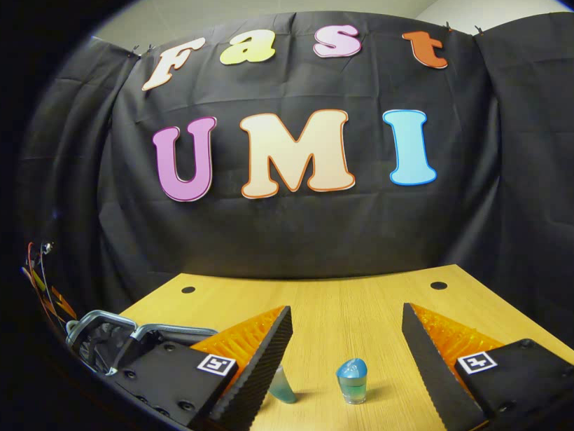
### If I'm looking through this camera, how far away is the small blue-capped bottle at (353, 379) (centimetres)? Roughly is fine. Say it as you would aloud.
twenty-two centimetres

### Estimate the camera's range to the table at (335, 309). I need it in centimetres. Roughly is fine. Say it as you would aloud.
fifty-six centimetres

### Distance from camera to the spot at pixel (428, 216): does it exceed 40 centimetres? Answer yes or no.
yes

### Is the separation between the spot at pixel (487, 220) and the camera under 39 centimetres? Answer yes or no.
no

### If you measured from the camera, would the spot at pixel (187, 270) or the spot at pixel (440, 248) be closer?
the spot at pixel (440, 248)

### Estimate the camera's range to the spot at pixel (171, 242). I need it in centimetres. Roughly is fine. Say it as you would aloud.
eighty-four centimetres

### how far is the spot at pixel (309, 184) from the table at (335, 309) in real life
I need it in centimetres. Roughly is fine. Say it as you would aloud.
forty-four centimetres

### need distance the spot at pixel (171, 242) to the small blue-capped bottle at (353, 379)
I need it in centimetres. Roughly is fine. Say it as you would aloud.
eighty-four centimetres

